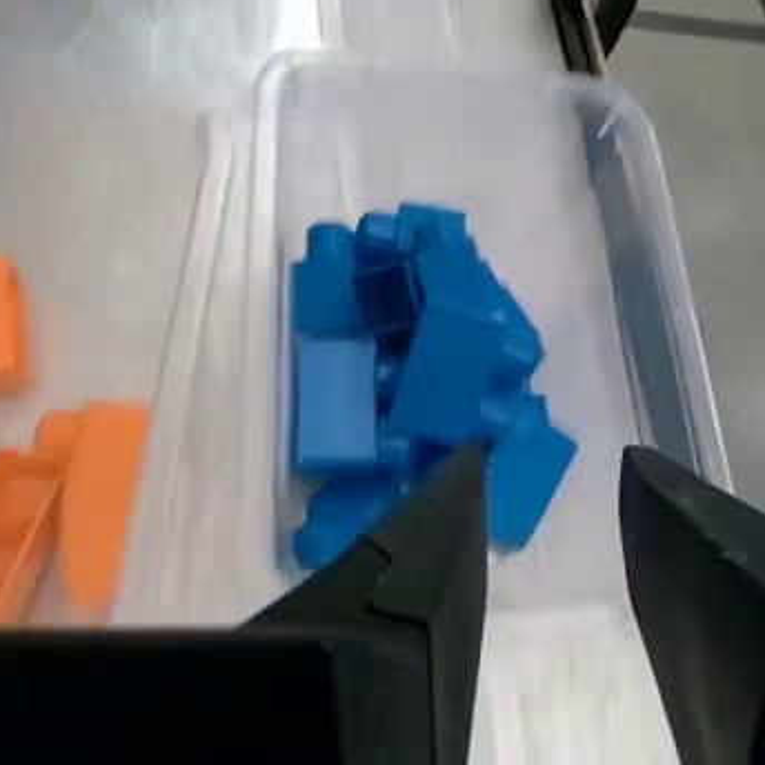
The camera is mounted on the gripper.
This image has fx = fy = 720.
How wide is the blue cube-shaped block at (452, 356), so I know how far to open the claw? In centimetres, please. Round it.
About 4 cm across.

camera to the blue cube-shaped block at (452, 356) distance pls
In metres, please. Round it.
0.33 m, roughly.

